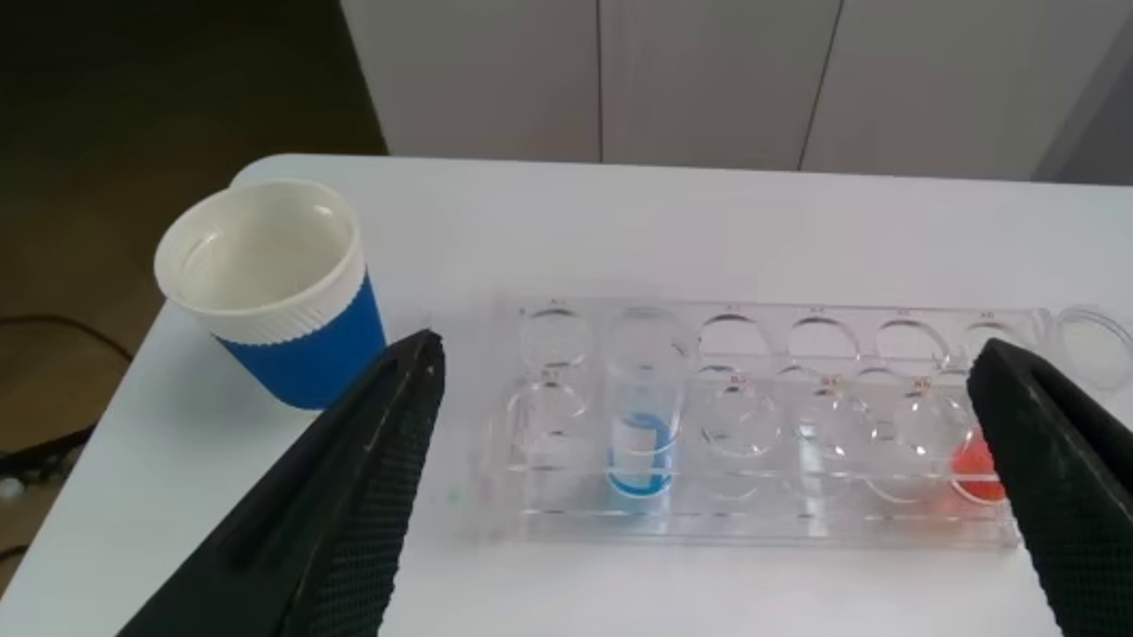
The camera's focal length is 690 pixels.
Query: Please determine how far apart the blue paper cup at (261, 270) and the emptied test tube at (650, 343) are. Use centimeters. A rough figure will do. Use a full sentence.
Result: In the real scene, the blue paper cup at (261, 270) and the emptied test tube at (650, 343) are separated by 17 centimeters, point to point.
